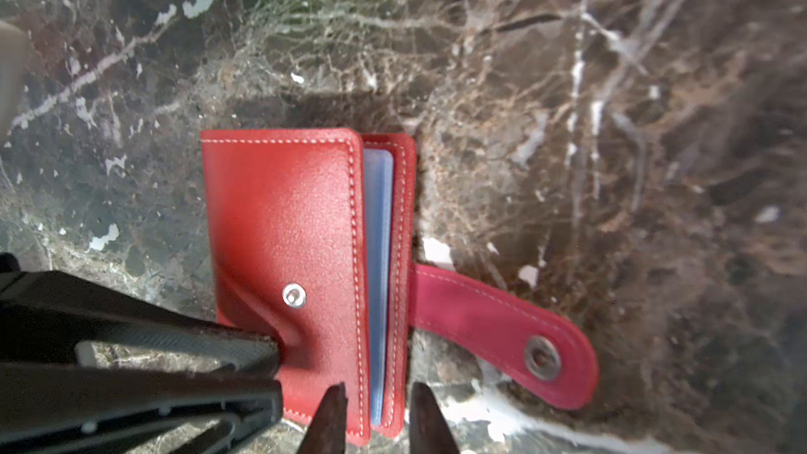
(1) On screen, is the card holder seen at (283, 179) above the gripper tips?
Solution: yes
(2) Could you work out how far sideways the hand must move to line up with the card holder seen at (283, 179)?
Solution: 2.8cm to the left
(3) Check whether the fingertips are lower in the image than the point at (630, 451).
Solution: no
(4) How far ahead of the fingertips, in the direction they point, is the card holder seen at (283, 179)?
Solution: 4.0cm
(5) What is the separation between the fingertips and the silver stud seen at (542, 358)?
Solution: 5.0cm
